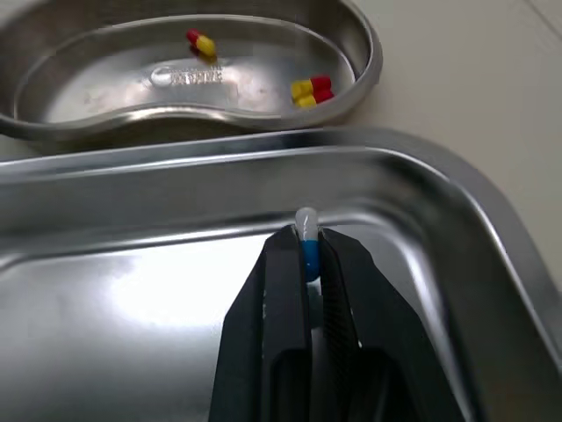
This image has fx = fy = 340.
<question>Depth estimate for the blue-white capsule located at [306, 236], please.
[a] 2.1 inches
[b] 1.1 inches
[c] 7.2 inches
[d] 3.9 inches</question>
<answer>[d] 3.9 inches</answer>
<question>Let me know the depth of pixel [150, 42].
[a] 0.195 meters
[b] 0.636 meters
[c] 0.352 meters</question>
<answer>[a] 0.195 meters</answer>
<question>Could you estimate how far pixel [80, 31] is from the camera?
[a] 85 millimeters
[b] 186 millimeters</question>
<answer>[b] 186 millimeters</answer>
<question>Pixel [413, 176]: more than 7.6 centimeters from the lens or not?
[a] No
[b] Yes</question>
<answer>[b] Yes</answer>
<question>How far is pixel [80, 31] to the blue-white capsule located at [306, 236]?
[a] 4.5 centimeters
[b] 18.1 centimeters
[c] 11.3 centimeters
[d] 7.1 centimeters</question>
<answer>[b] 18.1 centimeters</answer>
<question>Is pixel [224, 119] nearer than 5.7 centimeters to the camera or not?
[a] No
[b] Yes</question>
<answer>[a] No</answer>
